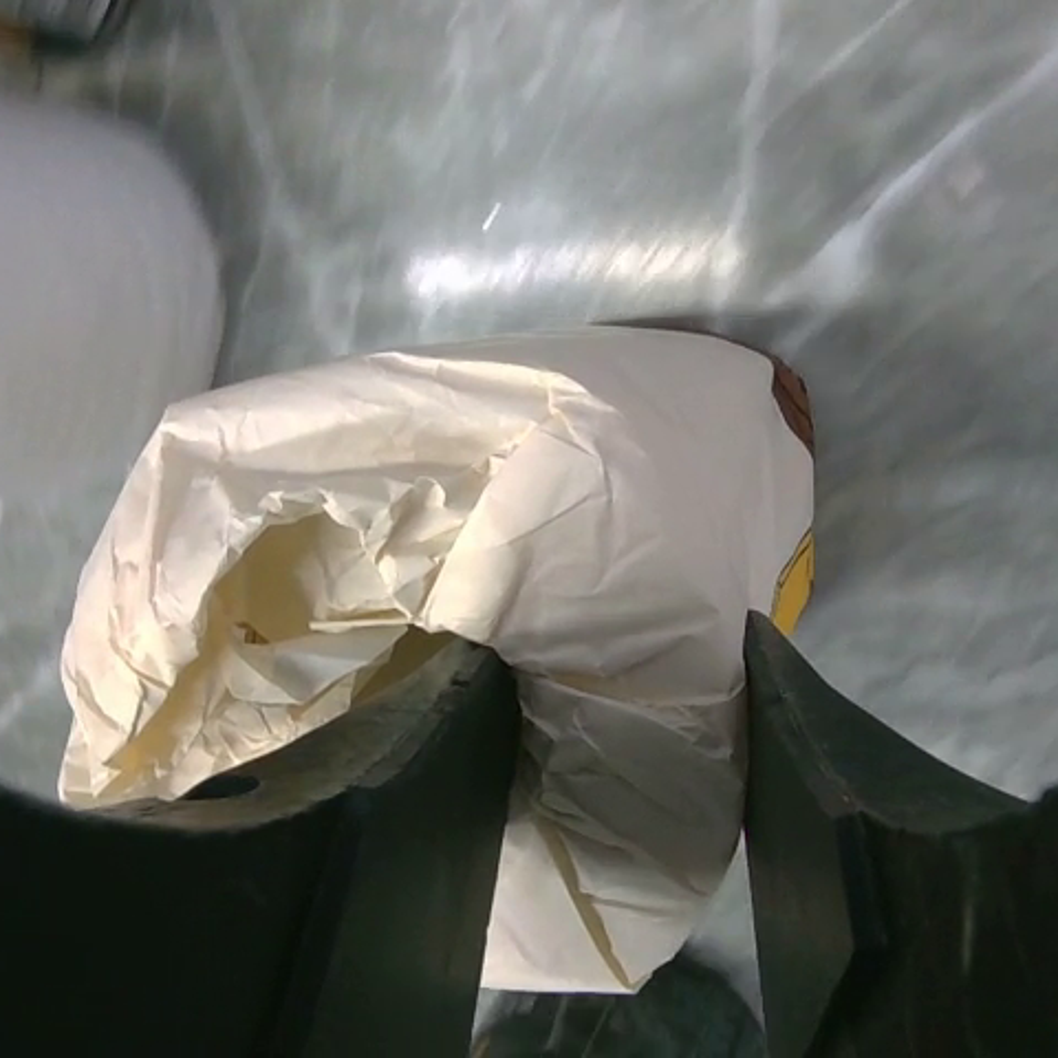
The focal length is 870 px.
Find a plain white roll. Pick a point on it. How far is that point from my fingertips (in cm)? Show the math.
Where the fingertips would meet: at (624, 632), depth ≈ 14.9 cm
Plain white roll: at (78, 298), depth ≈ 20.9 cm
Ahead = object depth − fingertip depth = 20.9 − 14.9 = 6.0 cm
Right of the fingertips ≈ -13.6 cm
Down from the fingertips ≈ -7.4 cm
Straight-line distance = √(ahead² + right² + down²) = √(6.0² + (-13.6)² + (-7.4)²) = 16.6 cm
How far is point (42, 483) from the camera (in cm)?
23.4
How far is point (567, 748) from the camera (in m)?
0.119
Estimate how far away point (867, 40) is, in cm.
18.5
